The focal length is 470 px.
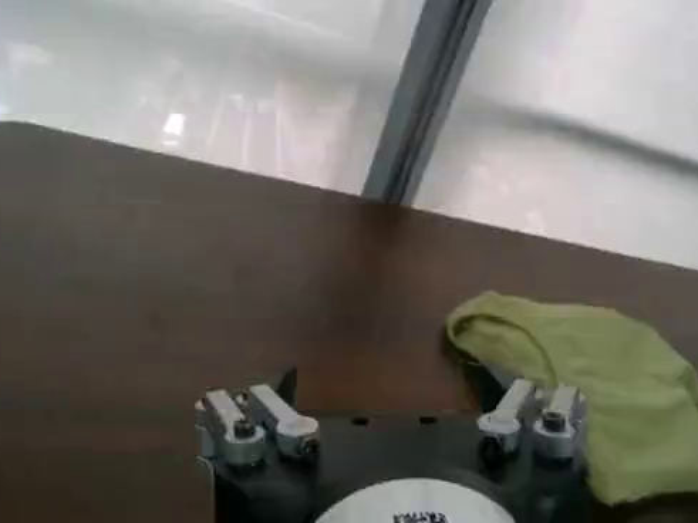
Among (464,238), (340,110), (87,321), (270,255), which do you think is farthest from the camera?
(340,110)

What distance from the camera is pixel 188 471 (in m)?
0.28

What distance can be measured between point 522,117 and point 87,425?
0.79 m

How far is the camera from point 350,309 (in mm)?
442

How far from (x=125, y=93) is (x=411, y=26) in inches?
17.97

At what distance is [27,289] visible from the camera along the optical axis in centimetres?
36.0

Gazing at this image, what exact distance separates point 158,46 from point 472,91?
1.649 feet

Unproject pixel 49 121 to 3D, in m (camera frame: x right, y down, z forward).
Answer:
(-0.470, -0.220, 0.745)

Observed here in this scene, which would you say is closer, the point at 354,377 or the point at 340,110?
the point at 354,377

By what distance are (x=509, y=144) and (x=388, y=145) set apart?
8.80 inches

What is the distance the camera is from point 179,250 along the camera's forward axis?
44.6 centimetres

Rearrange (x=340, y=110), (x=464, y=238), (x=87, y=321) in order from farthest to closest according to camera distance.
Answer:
(x=340, y=110), (x=464, y=238), (x=87, y=321)

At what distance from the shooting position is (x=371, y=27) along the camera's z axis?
28.20 inches

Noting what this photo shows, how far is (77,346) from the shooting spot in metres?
0.33

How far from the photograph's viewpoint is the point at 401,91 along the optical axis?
2.543 ft

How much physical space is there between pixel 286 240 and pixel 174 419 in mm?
244

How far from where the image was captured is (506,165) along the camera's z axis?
2.850 ft

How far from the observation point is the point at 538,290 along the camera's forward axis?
565mm

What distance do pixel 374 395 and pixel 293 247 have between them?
0.20 metres

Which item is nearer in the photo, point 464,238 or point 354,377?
point 354,377

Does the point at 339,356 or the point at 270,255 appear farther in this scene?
the point at 270,255

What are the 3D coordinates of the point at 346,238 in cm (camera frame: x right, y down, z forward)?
(-0.3, -2.7, 54.8)

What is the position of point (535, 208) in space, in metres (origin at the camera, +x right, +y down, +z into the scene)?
(0.371, -0.106, 0.921)
